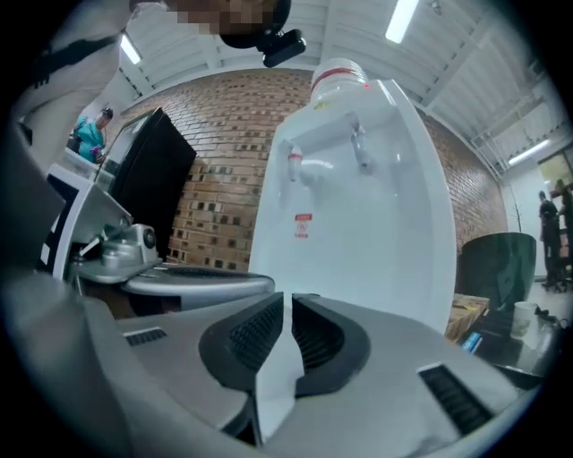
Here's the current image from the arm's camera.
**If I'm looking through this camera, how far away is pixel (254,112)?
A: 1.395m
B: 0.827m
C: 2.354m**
B

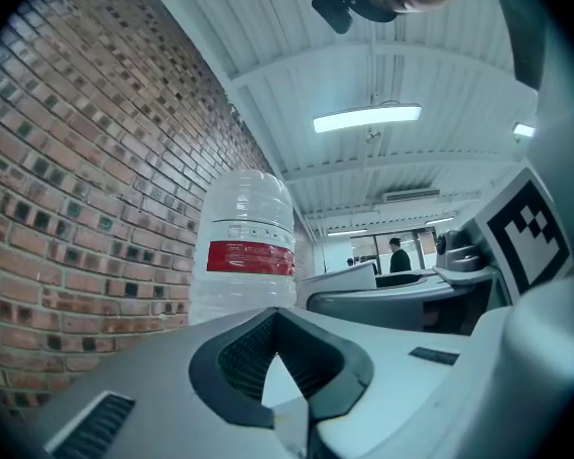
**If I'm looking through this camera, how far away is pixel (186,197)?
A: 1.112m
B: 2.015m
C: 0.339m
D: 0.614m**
D

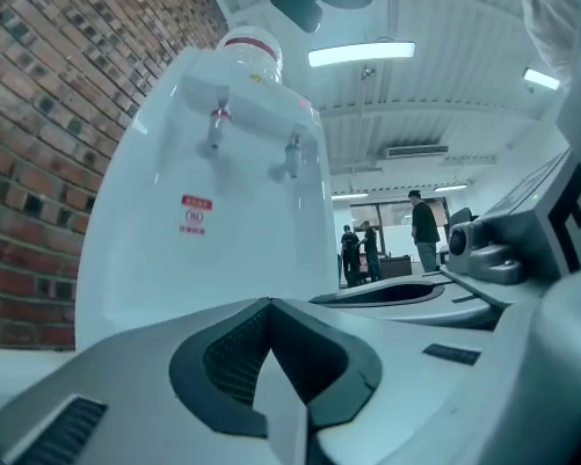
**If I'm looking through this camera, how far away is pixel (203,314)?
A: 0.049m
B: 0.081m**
B

